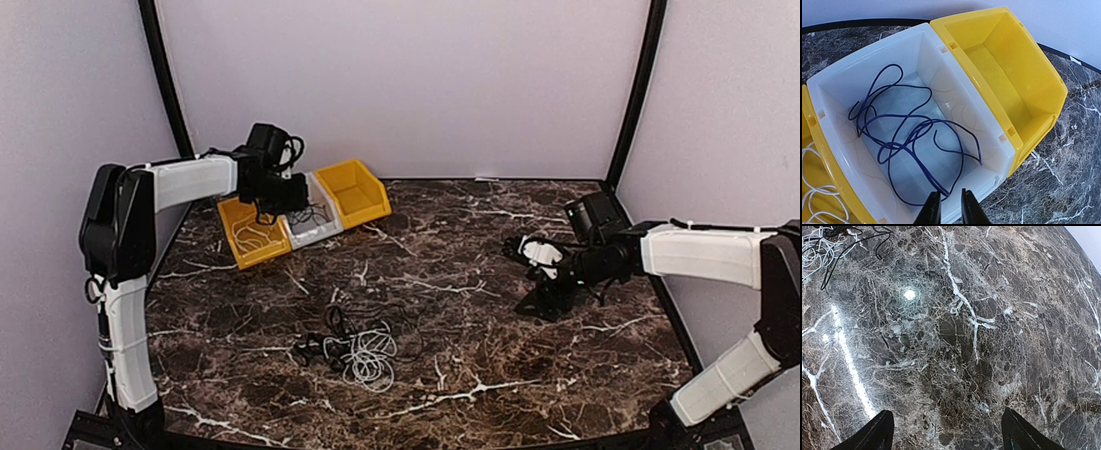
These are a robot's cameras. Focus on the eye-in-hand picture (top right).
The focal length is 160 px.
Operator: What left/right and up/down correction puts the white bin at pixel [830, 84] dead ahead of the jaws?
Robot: 0.099 metres to the left, then 0.065 metres up
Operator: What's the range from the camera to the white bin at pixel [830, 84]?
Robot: roughly 0.106 metres
